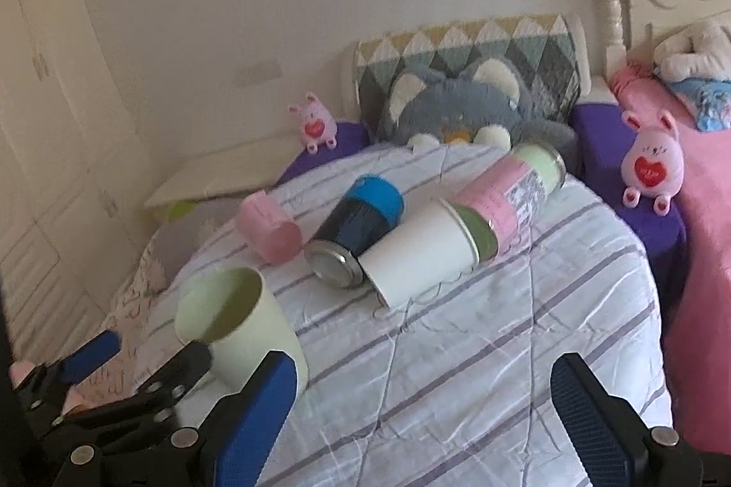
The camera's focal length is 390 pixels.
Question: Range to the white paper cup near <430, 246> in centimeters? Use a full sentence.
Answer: The white paper cup near <430, 246> has a depth from the camera of 32.9 cm.

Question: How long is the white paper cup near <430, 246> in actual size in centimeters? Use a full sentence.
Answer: The length of the white paper cup near <430, 246> is about 9.2 cm.

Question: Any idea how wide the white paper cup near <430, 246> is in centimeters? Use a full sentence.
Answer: For the white paper cup near <430, 246>, the width is 6.1 cm.

